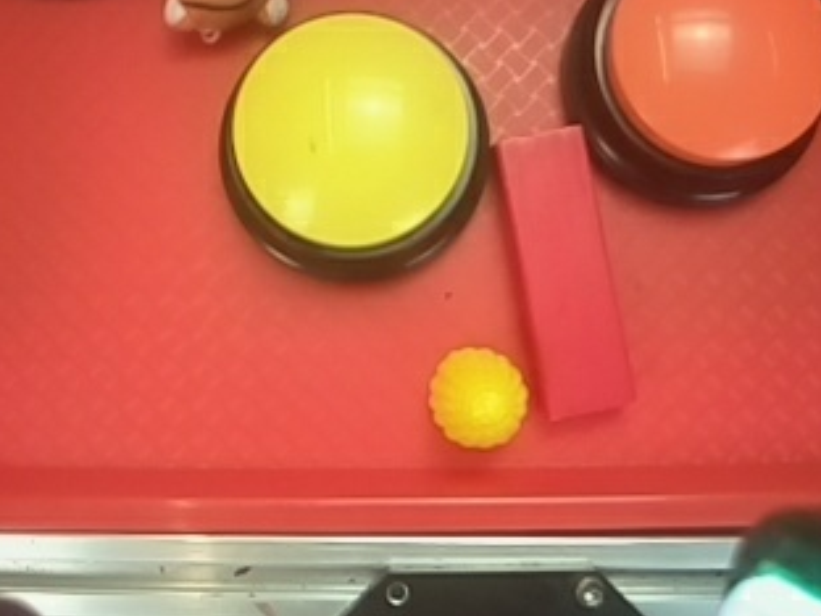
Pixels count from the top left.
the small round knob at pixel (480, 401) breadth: 3.0 centimetres.
